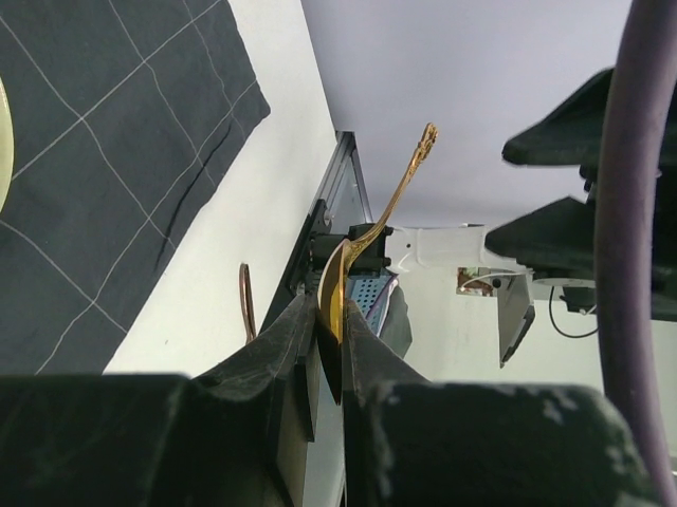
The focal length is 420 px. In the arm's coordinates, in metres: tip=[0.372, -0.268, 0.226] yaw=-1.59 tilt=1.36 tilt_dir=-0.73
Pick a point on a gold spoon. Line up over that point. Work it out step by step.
Gold spoon: at (334, 275)
Going straight down, the gripper lands: left of the image
Offset right in the image ≈ -0.028 m, after correcting for the viewing angle (in raw pixels, the point is right of the landing spot)
Offset up in the image ≈ 0.013 m
Image right, in the arm's axes = (cos(yaw), sin(yaw)) = (cos(-1.59), sin(-1.59)) = (-0.019, -1.000)
Image up, in the arm's axes = (-sin(yaw), cos(yaw)) = (1.000, -0.019)
Move = offset right × image right + offset up × image up = -0.028 × (-0.019, -1.000) + 0.013 × (1.000, -0.019) = (0.014, 0.028) m
New position = tip + move = (0.372, -0.268) + (0.014, 0.028) = (0.386, -0.240) m
Distance to move = √(0.014² + 0.028²) = 0.031 m
Lined up before moving (within 0.02 m)? 0.031 ≥ 0.02, so no
